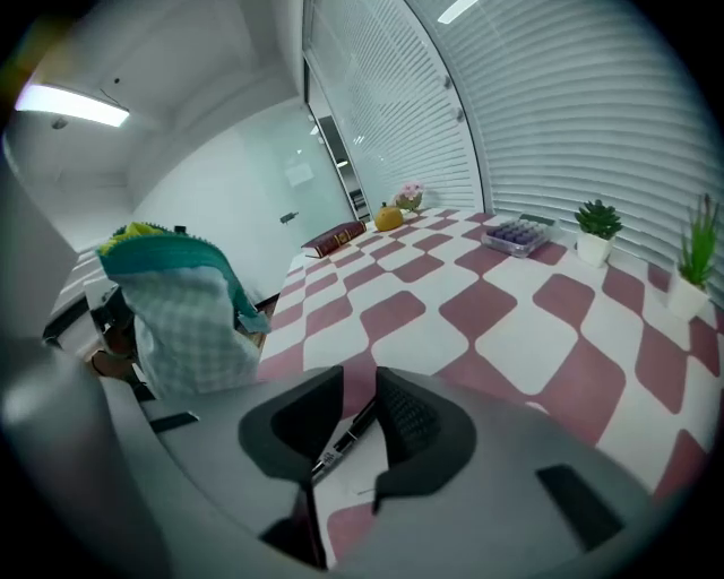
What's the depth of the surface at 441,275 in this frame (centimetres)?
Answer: 24.9 centimeters
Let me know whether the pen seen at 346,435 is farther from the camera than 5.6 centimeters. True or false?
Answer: true
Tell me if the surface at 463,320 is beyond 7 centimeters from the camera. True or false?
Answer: true
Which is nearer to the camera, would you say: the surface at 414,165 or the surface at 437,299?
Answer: the surface at 437,299
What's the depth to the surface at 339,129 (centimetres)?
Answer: 103.7 centimeters
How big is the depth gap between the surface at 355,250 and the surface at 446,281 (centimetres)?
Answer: 25.4 centimeters
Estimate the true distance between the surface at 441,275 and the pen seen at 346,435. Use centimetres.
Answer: 23.6 centimeters
